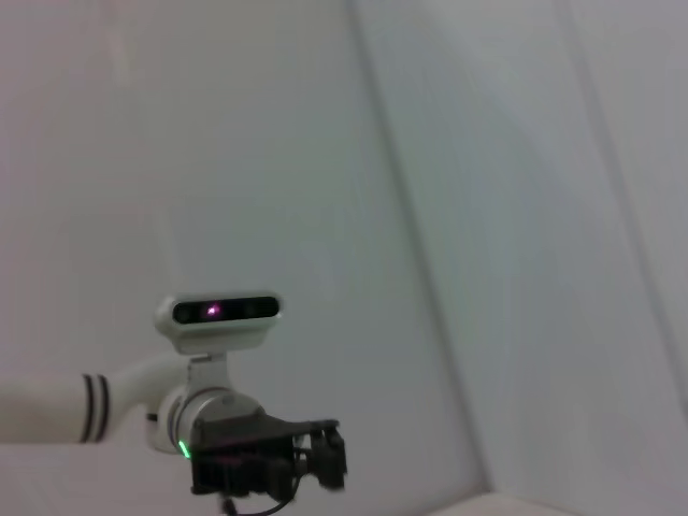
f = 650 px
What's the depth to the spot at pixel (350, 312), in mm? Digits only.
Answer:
1025
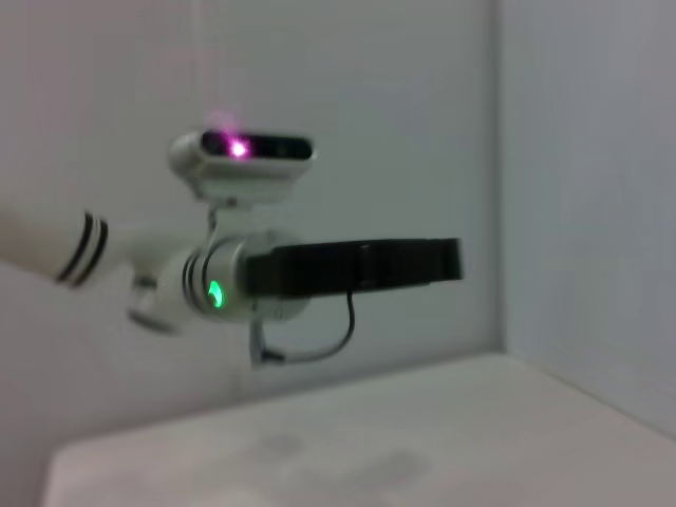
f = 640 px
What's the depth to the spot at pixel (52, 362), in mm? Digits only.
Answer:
772
